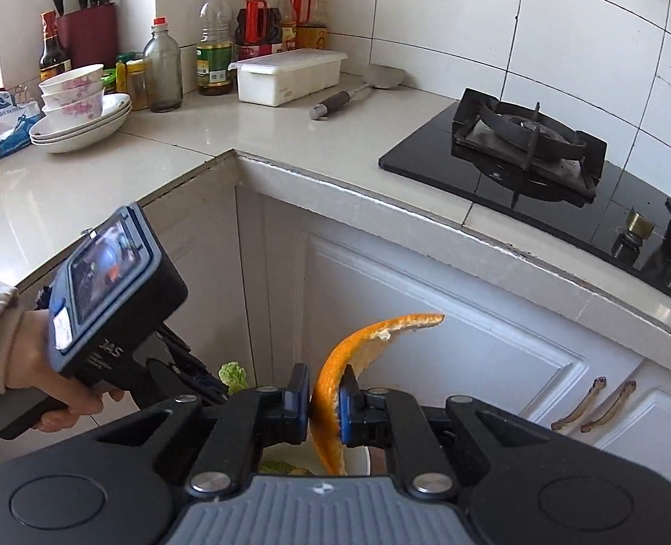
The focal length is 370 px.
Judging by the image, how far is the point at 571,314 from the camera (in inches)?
13.53

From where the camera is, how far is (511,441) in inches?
2.77

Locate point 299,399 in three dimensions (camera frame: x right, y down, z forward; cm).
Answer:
(-1.0, 3.6, 10.2)

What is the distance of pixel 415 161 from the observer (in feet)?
1.457

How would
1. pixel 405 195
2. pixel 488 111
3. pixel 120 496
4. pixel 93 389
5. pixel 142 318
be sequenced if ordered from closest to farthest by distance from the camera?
pixel 120 496 → pixel 142 318 → pixel 93 389 → pixel 405 195 → pixel 488 111

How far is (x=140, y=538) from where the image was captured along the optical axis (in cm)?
3.7

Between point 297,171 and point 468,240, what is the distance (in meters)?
0.208

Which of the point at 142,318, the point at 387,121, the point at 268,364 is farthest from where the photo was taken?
the point at 268,364

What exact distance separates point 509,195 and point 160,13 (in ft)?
2.162

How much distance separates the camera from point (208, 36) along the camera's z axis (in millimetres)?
584

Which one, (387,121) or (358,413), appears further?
(387,121)

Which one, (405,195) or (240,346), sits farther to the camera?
(240,346)

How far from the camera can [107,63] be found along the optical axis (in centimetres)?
58.5

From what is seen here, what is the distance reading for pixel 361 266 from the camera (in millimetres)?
528

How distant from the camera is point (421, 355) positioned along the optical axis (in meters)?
0.560

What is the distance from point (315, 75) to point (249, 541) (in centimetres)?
73.1

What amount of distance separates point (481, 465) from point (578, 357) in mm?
453

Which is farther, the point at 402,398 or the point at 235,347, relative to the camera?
the point at 235,347

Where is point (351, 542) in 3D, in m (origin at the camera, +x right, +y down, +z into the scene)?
(0.002, 0.036, 0.041)

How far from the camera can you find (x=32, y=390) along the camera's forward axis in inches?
6.56

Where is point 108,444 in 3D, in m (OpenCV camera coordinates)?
(-0.045, 0.034, 0.059)

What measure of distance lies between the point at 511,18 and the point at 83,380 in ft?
2.970

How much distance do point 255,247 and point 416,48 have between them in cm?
58.9
